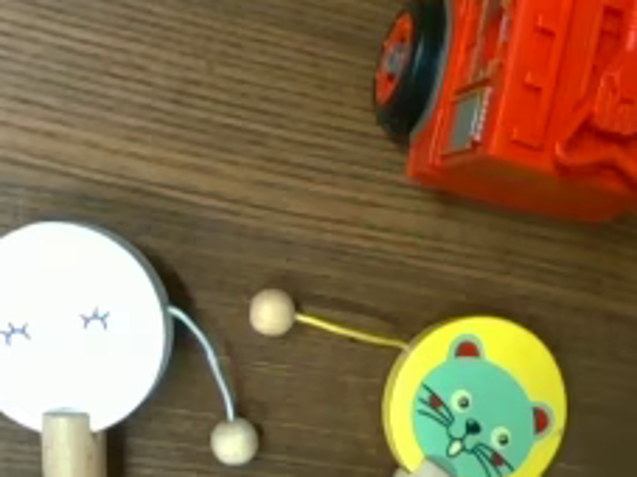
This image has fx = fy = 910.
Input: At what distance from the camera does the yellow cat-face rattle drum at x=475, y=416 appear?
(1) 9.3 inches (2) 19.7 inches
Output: 1
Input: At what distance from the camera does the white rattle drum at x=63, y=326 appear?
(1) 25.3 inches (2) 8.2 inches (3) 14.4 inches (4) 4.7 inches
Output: 2
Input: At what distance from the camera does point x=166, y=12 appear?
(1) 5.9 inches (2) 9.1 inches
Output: 2
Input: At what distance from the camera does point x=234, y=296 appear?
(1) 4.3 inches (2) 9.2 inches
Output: 2
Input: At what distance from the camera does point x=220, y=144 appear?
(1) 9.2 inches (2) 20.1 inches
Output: 1
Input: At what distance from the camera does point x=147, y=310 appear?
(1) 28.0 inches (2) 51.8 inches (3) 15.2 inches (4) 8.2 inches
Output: 4
